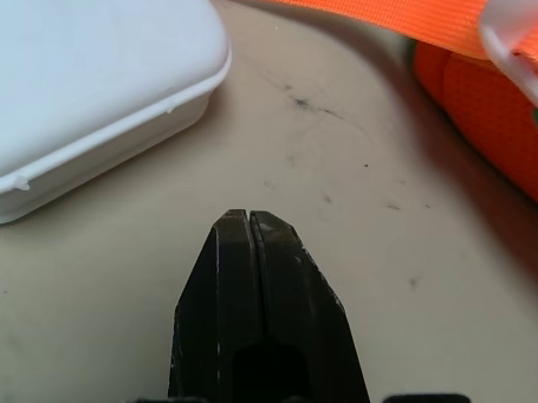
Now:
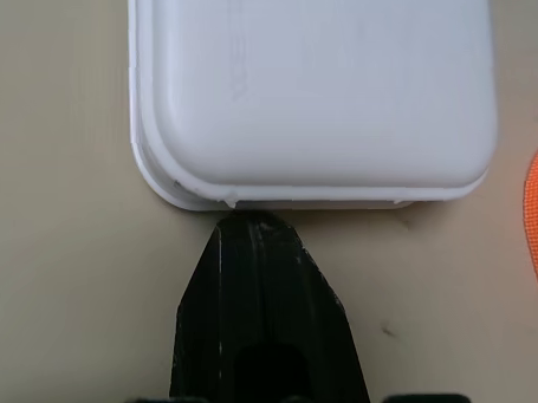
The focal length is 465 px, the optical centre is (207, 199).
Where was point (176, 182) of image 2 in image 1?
moved
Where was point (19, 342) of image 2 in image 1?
out of view
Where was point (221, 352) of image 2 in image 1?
on the gripper
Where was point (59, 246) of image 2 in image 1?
out of view
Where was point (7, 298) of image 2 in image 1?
out of view
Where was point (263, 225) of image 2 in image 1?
on the gripper
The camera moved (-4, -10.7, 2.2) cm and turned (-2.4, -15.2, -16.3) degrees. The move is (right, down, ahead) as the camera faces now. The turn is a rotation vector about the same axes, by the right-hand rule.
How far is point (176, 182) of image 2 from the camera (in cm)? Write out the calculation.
Same point in image 1: it moved, so can't triangulate
Depth by eye ~ 10.2 cm
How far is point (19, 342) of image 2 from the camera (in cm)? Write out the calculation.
Same point in image 1: out of view, so can't triangulate
Depth by eye ~ 10.7 cm
